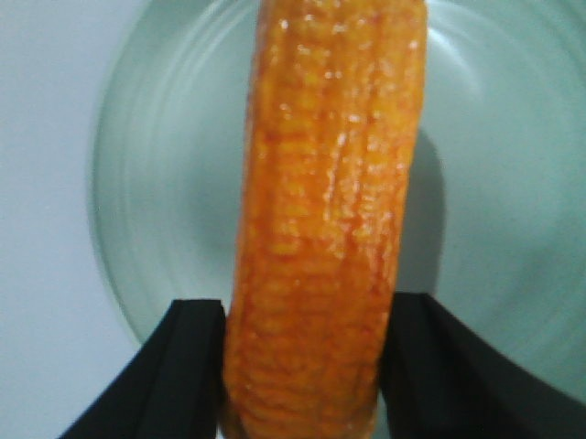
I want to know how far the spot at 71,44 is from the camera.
about 21.3 cm
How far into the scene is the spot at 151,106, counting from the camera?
about 17.8 cm
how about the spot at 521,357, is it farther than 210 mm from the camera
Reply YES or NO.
NO
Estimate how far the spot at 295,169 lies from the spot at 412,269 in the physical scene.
about 8.5 cm
